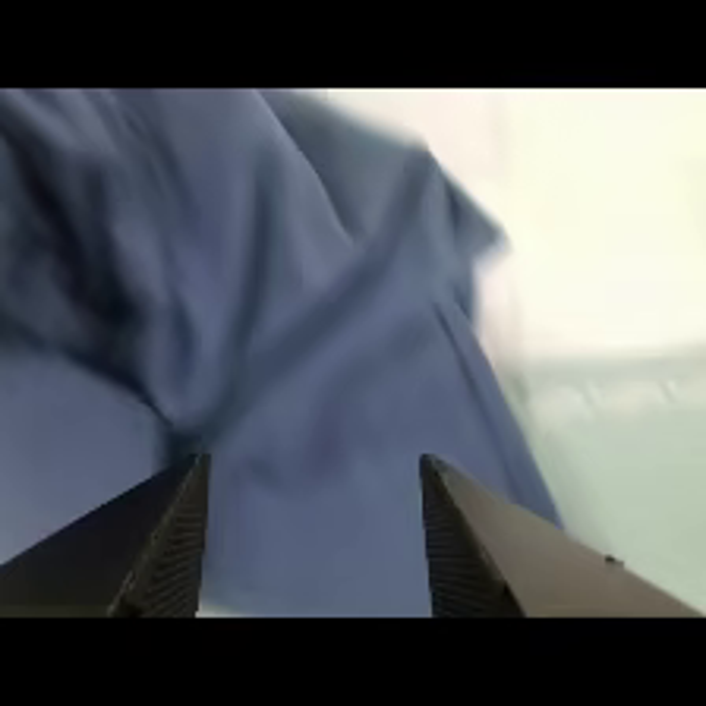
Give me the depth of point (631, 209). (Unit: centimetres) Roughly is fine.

32 cm

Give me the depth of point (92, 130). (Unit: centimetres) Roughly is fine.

29 cm

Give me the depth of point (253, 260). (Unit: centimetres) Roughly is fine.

30 cm

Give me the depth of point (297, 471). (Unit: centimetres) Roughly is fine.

31 cm

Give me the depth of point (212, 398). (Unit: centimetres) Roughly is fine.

31 cm

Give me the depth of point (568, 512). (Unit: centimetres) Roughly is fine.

33 cm

